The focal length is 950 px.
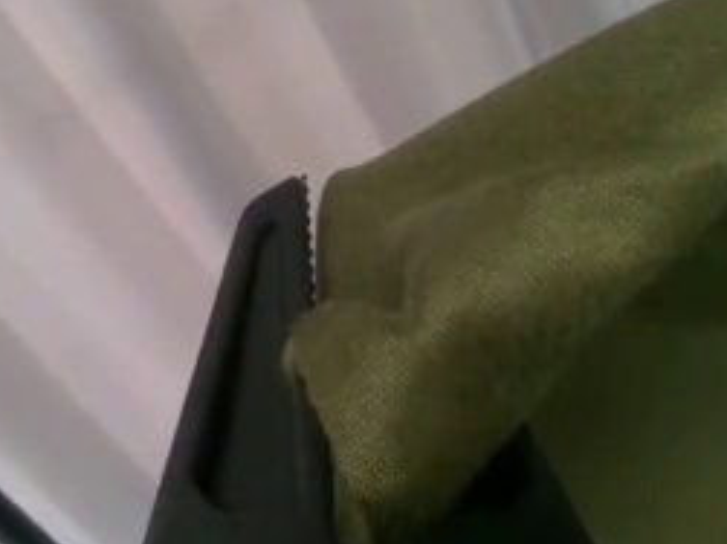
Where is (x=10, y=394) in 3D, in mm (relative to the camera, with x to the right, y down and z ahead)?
(-469, 164, 1201)

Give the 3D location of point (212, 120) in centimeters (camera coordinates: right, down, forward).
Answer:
(-17.8, -17.9, 108.8)

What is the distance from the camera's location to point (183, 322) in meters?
1.24

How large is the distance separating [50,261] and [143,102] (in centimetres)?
24.9

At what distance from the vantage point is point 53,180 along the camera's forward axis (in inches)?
42.10

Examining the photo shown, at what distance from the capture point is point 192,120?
3.524 ft

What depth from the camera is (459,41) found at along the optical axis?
3.694ft

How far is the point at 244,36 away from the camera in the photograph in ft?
3.41

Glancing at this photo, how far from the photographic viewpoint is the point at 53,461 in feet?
4.15

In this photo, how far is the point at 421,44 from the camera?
111.7 cm

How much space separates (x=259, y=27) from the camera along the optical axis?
1039 mm

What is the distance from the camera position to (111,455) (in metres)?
1.34

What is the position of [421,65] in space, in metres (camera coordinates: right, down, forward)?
(0.067, -0.249, 1.133)
